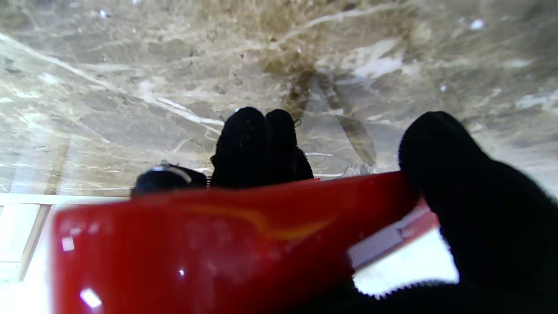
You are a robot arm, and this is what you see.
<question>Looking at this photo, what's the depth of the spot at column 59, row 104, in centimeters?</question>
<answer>~13.8 centimeters</answer>
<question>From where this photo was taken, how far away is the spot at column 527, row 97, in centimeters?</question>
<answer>~11.6 centimeters</answer>
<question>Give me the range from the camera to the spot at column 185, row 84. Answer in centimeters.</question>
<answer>~11.8 centimeters</answer>
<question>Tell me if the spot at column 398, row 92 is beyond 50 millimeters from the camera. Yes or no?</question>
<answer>Yes</answer>
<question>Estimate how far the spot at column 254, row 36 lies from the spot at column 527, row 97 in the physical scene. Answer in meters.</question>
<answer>~0.137 meters</answer>
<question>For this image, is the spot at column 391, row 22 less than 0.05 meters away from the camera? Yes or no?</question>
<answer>No</answer>
